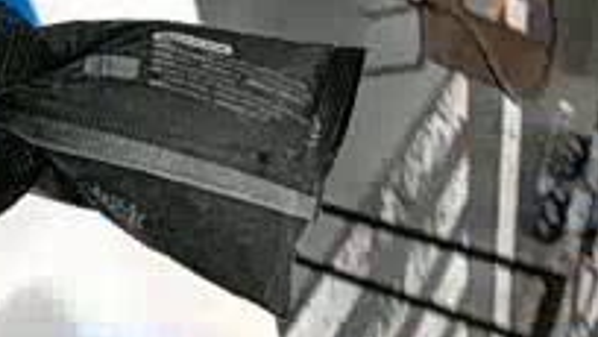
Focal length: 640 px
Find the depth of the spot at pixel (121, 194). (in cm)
approximately 15 cm
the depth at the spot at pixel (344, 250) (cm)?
approximately 293 cm
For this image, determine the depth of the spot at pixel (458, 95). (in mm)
approximately 3998 mm
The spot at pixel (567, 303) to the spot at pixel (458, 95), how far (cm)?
approximately 241 cm
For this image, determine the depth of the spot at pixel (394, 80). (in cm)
approximately 301 cm
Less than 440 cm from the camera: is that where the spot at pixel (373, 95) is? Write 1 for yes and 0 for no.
1
